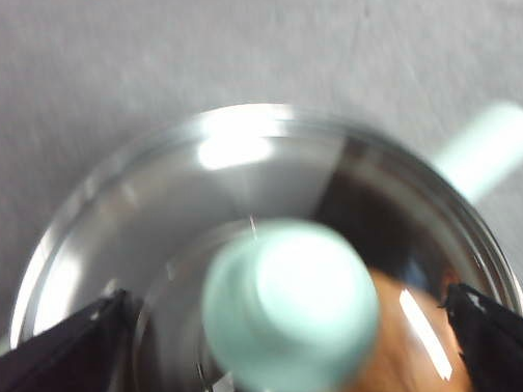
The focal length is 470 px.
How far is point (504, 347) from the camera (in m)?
0.095
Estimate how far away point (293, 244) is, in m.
0.118
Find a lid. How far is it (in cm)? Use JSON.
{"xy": [143, 228], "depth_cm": 17.4}
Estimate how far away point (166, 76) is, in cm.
35.8
